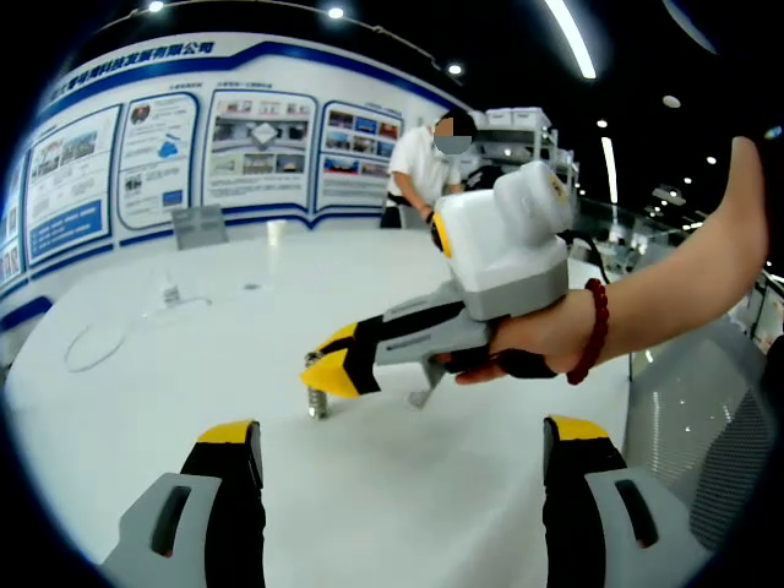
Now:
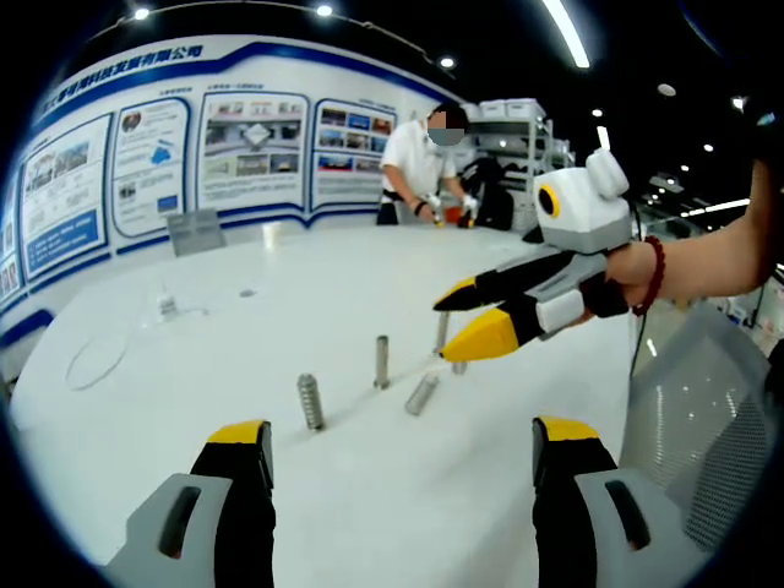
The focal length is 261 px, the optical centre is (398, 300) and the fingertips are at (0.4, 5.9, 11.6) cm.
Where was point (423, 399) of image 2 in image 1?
[425, 393]
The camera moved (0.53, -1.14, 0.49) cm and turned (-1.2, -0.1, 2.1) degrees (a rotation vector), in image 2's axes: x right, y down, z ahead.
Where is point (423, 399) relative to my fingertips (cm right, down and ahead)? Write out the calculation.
Same point in image 1: (425, 393)
Lens distortion: too large to triangulate
Depth ≈ 23.4 cm
Right of the camera ≈ 2.4 cm
Down from the camera ≈ 9.4 cm
From the fingertips = (right, down, depth) - fingertips = (2.4, 9.4, 23.4) - (0.4, 5.9, 11.6) = (2.0, 3.5, 11.8) cm
Between the fingers? no
